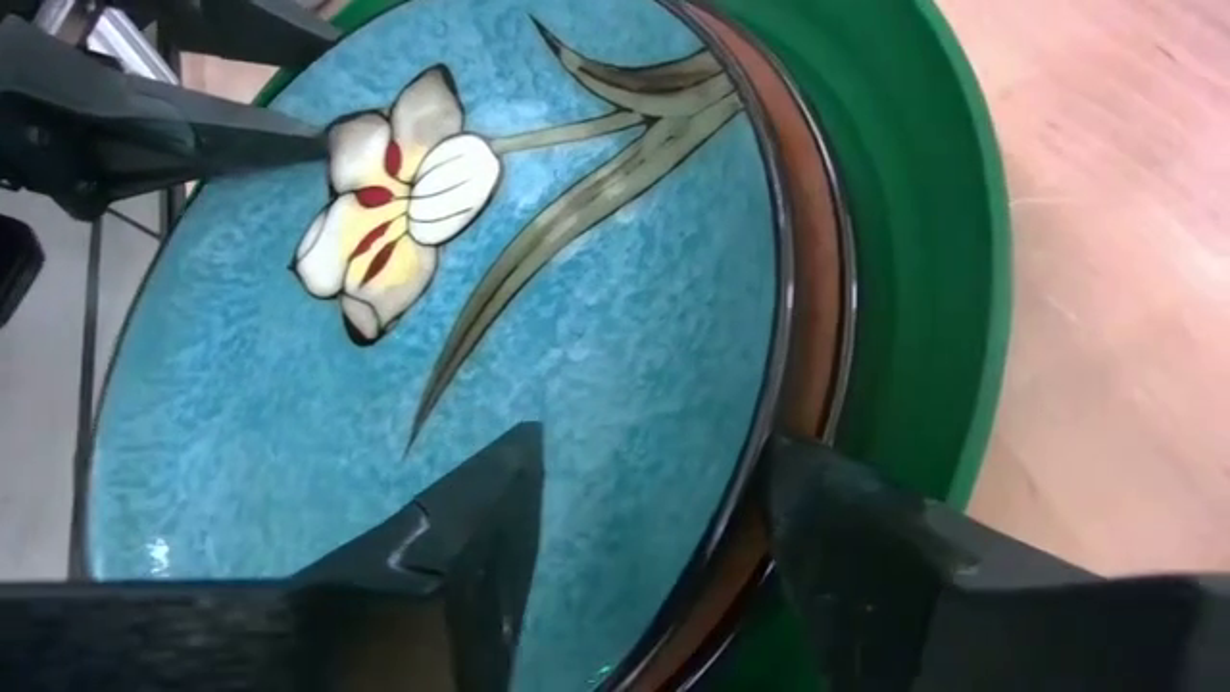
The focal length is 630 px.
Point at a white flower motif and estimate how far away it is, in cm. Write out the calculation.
Position in the image: (412, 166)
Opposite edges: (314, 295), (456, 99)
Size in the image = sqrt((456 - 314)^2 + (295 - 99)^2) = 242 px
True size: about 7.1 cm
Depth = focal length * true size / size in the image = 630 * 7.1 / 242 = 18.5 cm
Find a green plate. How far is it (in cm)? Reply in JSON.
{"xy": [869, 50], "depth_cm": 13.3}
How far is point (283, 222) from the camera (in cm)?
19.7
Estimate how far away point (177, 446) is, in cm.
18.0
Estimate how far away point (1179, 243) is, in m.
0.116
